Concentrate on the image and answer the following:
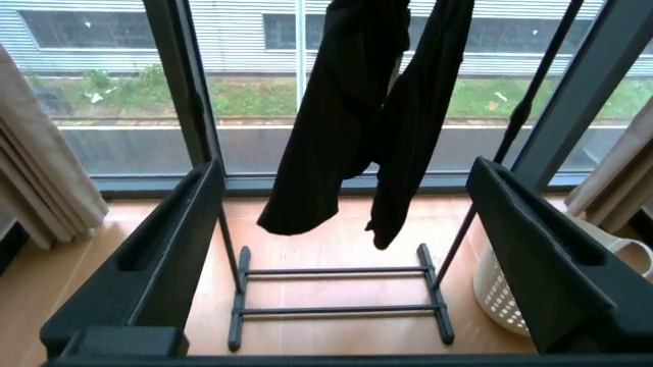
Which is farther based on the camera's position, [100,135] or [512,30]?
[100,135]

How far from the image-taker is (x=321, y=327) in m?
1.23

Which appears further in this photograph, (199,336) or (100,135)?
(100,135)

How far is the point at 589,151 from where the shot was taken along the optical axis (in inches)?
63.48

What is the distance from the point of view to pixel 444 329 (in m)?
1.19

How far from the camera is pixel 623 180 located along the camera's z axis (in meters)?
1.39

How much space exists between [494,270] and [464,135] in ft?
2.31

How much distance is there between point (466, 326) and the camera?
1.23m

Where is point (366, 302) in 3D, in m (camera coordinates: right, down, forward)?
(0.170, 0.466, 1.307)

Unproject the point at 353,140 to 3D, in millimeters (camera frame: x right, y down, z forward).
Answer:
(63, -93, 697)

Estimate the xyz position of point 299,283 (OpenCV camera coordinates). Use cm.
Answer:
(-9.9, 41.2, 137.0)

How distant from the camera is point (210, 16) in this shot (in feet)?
4.00

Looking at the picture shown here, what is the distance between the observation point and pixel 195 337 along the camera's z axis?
47.61 inches

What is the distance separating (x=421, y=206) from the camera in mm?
1701

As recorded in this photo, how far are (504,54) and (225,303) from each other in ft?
4.85

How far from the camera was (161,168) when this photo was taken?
180.0 centimetres

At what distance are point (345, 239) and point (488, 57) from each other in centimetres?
95.8

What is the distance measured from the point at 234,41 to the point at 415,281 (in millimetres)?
1212

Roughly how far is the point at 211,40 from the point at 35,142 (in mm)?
738

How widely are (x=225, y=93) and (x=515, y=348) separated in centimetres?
151.0
